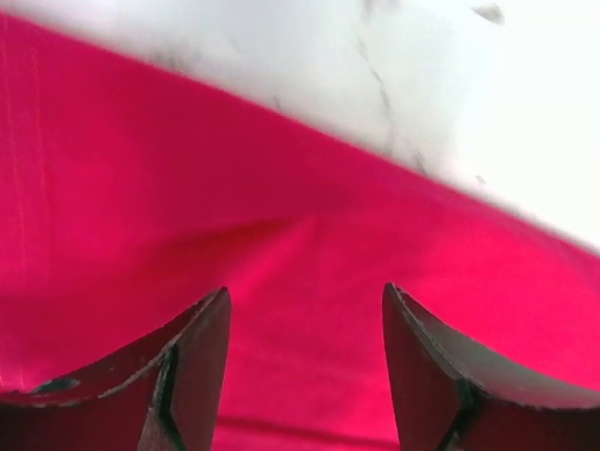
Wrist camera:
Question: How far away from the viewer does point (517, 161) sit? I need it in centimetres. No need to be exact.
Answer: 19cm

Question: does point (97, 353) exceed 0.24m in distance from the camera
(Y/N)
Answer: N

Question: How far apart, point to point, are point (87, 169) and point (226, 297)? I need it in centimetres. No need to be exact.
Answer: 6cm

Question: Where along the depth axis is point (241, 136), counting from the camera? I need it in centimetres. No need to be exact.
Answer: 16cm

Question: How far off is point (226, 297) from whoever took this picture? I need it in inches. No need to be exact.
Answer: 5in

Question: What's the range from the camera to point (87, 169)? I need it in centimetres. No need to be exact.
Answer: 15cm

